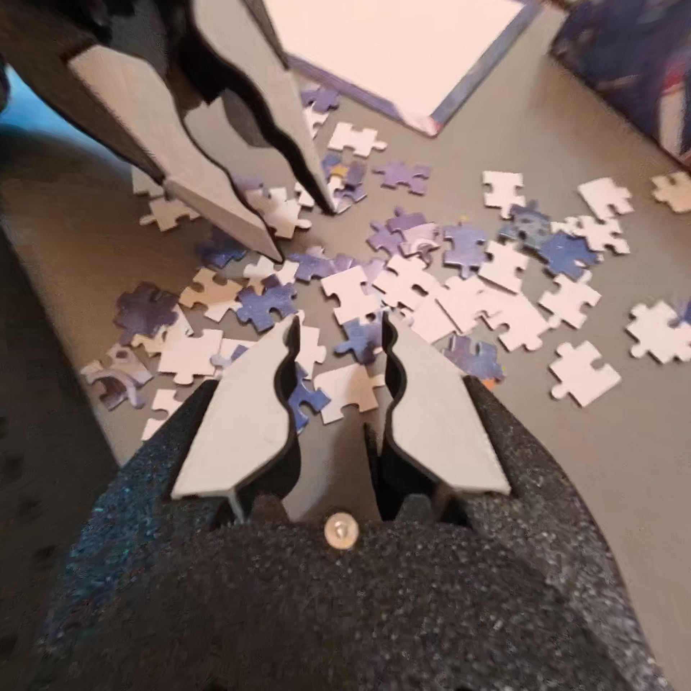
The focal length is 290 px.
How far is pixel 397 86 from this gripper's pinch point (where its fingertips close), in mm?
226

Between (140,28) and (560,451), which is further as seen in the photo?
(560,451)

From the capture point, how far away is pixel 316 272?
0.613 ft

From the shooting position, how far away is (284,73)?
138 millimetres

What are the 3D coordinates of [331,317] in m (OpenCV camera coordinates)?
(-0.009, -0.017, 0.178)

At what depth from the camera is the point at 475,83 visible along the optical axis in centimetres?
24.5

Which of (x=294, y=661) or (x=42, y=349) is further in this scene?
(x=42, y=349)

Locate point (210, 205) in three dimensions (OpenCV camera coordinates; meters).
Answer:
(-0.064, -0.066, 0.137)

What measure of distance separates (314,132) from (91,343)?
0.702ft

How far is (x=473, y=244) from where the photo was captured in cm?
19.4

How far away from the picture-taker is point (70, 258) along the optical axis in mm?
187

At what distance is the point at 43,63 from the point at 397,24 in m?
0.304

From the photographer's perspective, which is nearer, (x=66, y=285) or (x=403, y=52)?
(x=66, y=285)

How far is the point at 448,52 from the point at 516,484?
353 mm

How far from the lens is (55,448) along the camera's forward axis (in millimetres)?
138

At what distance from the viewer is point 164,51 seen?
13.3 centimetres

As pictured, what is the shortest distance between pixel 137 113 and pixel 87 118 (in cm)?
1.7

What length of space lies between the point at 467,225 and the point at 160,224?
20.9cm

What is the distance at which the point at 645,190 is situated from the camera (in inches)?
8.35

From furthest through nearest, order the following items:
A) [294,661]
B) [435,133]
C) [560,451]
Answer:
[435,133]
[560,451]
[294,661]

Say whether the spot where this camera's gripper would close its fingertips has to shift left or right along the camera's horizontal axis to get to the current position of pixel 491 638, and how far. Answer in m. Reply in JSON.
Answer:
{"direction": "right", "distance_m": 0.021}

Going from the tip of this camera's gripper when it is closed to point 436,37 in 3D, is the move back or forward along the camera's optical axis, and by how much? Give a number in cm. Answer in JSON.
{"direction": "forward", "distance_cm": 11.1}

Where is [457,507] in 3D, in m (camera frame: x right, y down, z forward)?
(0.024, 0.034, 0.061)

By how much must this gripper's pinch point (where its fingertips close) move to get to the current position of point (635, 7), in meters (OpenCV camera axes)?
(0.207, -0.226, 0.054)

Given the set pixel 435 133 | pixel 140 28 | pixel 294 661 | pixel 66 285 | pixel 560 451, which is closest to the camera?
pixel 294 661

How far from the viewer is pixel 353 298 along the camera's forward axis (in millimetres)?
181

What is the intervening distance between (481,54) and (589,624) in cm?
37.7
